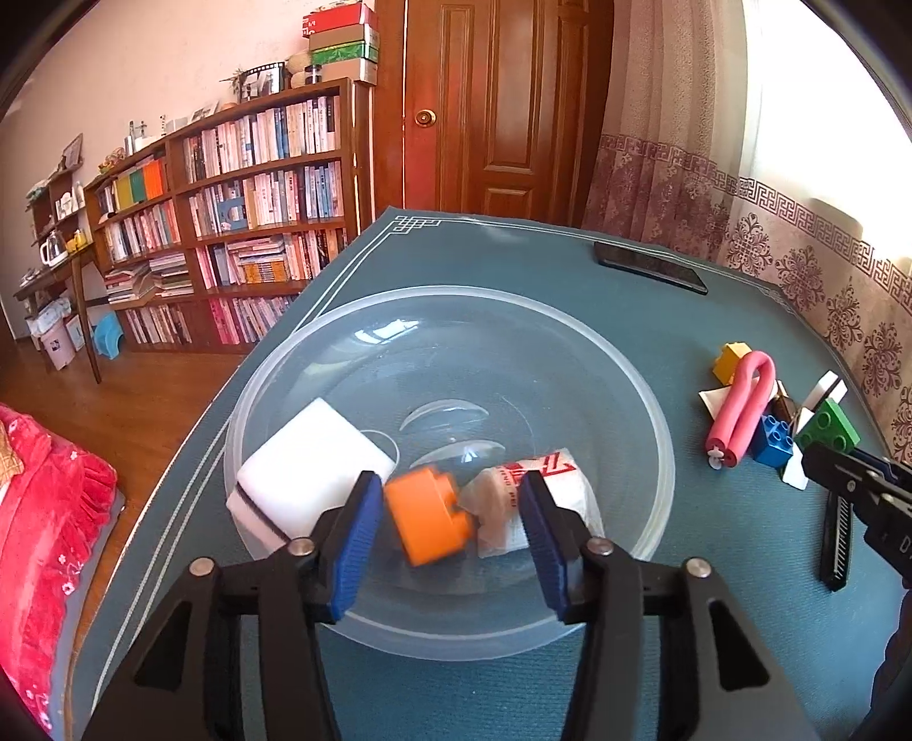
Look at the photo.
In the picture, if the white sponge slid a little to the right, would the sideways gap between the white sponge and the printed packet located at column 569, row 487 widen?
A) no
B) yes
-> A
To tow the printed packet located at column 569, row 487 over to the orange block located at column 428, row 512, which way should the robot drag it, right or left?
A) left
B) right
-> A
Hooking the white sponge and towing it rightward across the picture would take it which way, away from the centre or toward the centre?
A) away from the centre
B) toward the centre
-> B
